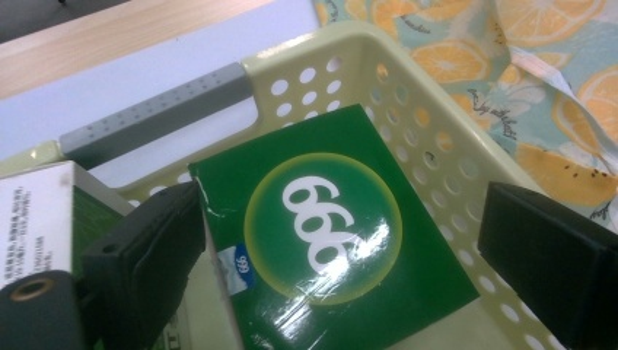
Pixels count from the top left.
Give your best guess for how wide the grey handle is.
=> 15 mm
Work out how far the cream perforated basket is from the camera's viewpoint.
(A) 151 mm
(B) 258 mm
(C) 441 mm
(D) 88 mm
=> (A) 151 mm
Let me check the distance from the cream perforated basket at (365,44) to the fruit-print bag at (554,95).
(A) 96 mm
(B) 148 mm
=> (A) 96 mm
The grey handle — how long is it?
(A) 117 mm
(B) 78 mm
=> (B) 78 mm
